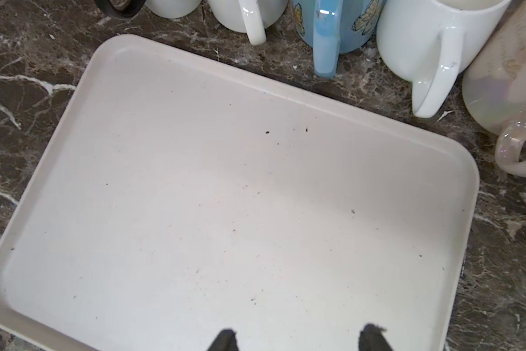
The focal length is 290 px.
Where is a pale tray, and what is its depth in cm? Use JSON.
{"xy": [198, 198], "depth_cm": 26.8}
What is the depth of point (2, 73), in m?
0.306
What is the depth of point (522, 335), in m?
0.238
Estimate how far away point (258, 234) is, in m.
0.260
